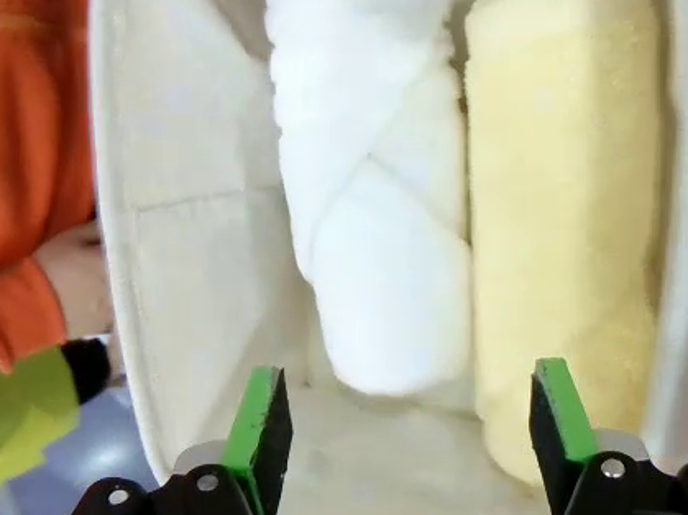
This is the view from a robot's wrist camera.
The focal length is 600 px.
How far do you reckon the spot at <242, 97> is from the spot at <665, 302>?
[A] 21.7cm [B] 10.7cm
[A] 21.7cm
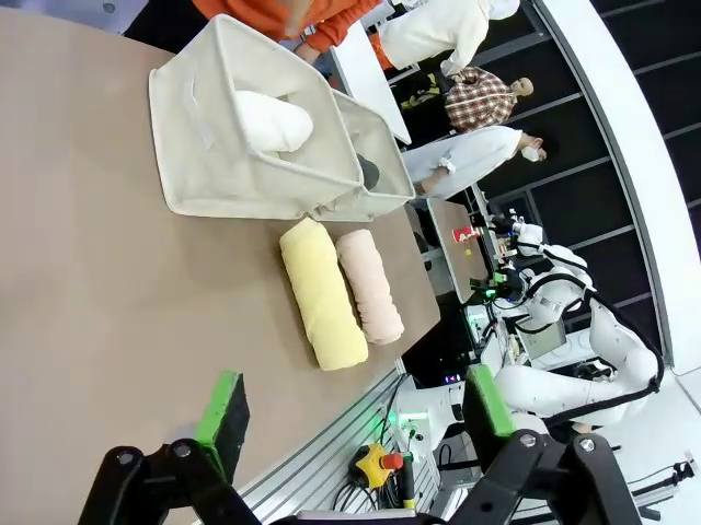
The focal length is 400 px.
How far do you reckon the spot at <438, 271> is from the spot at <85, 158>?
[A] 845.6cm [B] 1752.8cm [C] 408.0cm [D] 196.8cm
[D] 196.8cm
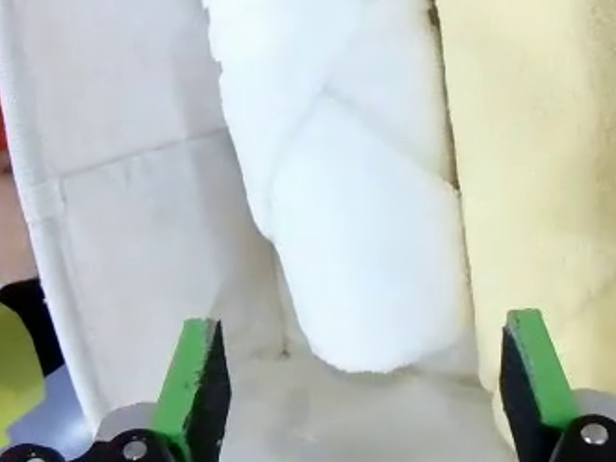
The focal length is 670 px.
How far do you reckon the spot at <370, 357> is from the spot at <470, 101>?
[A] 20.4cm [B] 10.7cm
[B] 10.7cm
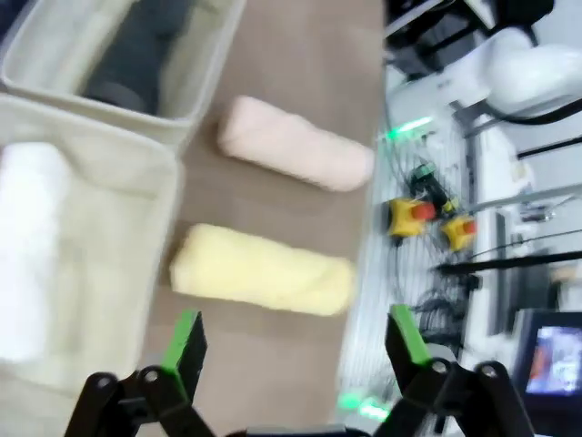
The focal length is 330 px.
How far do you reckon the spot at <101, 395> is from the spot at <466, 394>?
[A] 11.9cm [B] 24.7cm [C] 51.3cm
[A] 11.9cm
